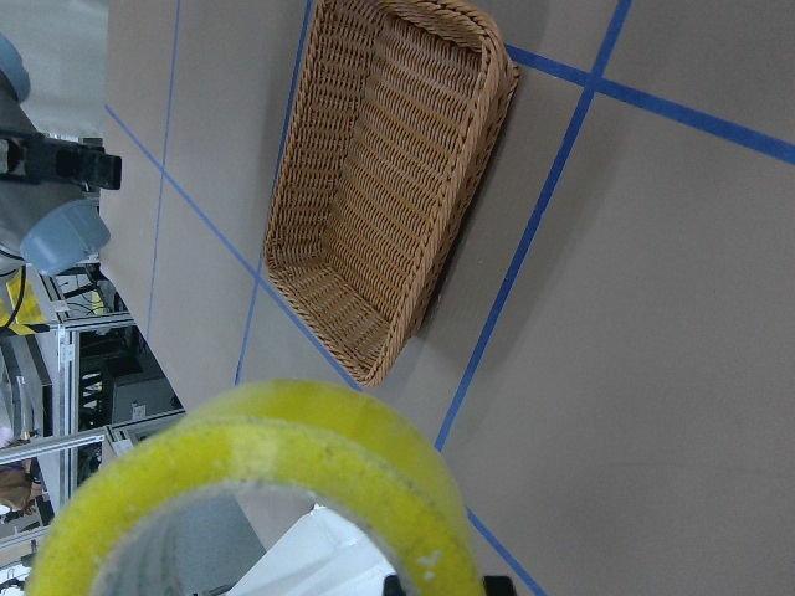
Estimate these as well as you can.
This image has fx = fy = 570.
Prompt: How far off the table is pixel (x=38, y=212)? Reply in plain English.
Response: It's 30.6 centimetres up.

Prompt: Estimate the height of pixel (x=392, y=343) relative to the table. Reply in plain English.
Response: Its height is 6.3 centimetres.

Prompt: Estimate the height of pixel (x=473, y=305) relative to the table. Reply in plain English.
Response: It's 0.0 centimetres up.

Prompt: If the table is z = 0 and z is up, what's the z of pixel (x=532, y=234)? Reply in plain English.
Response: Its height is 0.0 centimetres.

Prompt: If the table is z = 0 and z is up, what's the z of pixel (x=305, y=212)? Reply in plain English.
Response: It's 3.3 centimetres up.

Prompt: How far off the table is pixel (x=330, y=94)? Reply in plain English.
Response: Its height is 4.0 centimetres.

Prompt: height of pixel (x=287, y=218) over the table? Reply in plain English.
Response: Its height is 5.2 centimetres.

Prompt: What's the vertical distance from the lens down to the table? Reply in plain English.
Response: The camera is at 38.9 centimetres.

